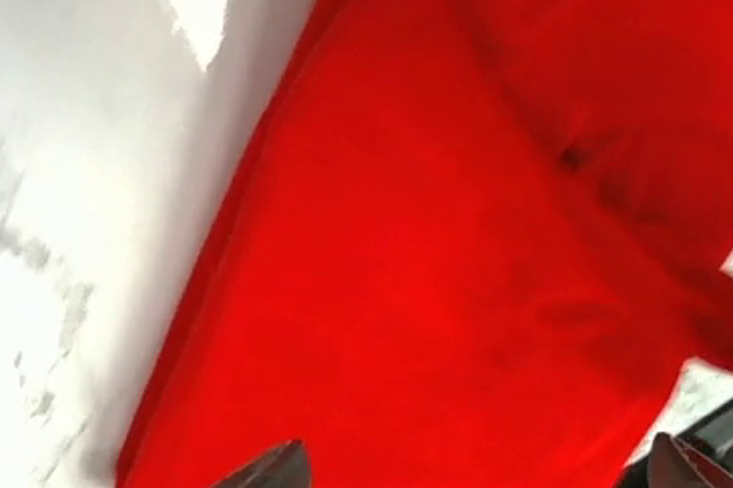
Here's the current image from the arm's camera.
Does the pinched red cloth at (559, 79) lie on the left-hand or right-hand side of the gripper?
Right, judging by the image.
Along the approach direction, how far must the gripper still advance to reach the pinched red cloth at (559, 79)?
Close to 0.161 m.
